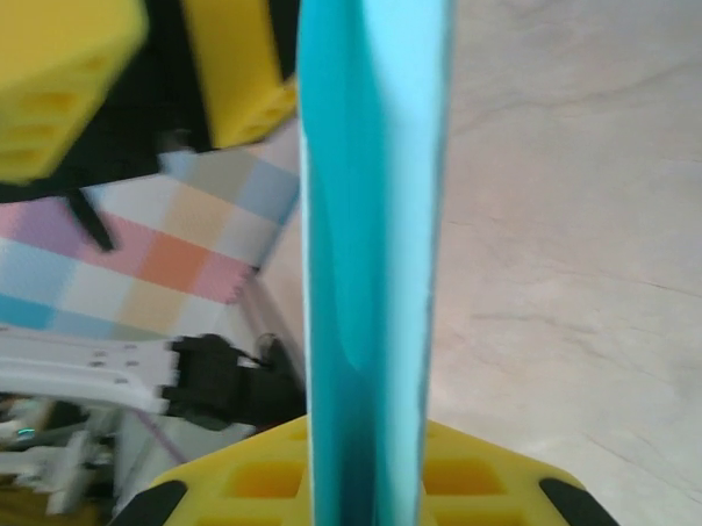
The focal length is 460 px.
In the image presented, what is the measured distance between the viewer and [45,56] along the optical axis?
8.0cm

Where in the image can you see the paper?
(370, 211)

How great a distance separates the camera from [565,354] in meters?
0.298

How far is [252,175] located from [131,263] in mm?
235

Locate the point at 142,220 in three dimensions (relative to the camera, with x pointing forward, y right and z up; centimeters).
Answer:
(70.0, -32.1, 6.6)

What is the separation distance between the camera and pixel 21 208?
2.059 ft

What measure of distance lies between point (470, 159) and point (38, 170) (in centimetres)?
38.1

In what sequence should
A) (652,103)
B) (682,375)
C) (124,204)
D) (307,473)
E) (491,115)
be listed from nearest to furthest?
(307,473)
(682,375)
(652,103)
(491,115)
(124,204)

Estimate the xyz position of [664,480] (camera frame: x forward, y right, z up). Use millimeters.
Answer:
(235, 162, -113)

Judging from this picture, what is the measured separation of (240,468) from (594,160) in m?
0.339

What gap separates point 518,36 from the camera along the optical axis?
17.22 inches

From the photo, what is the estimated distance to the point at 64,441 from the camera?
1281 millimetres

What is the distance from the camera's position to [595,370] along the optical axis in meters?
0.280

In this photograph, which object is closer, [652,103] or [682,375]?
[682,375]

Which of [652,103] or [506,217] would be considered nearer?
[652,103]

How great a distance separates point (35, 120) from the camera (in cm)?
9.5

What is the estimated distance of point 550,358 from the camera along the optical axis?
306mm

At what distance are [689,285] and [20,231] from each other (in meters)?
0.761
